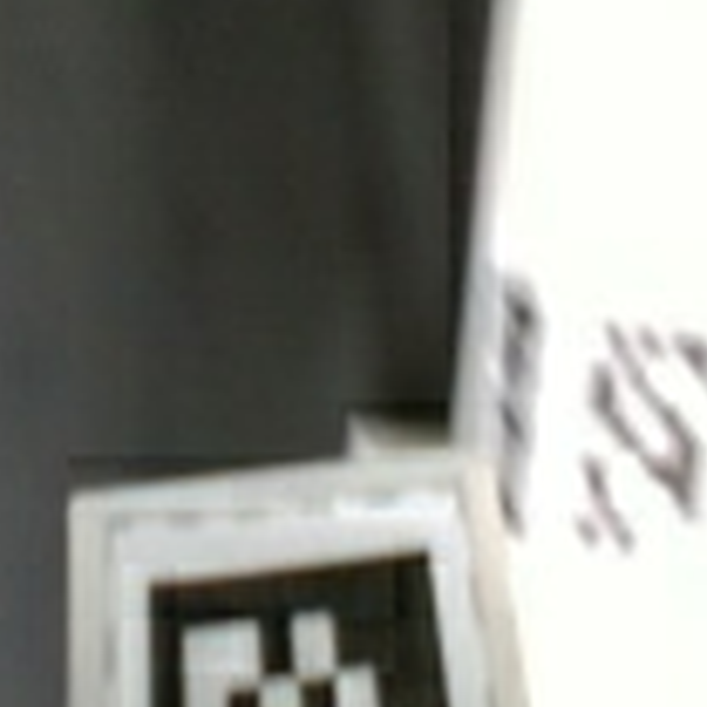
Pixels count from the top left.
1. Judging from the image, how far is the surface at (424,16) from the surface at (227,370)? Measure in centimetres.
6.2 centimeters
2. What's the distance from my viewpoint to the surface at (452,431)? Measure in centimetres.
25.1 centimeters
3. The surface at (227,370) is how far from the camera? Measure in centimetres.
23.8 centimeters
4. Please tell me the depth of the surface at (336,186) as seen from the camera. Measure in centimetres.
23.9 centimeters
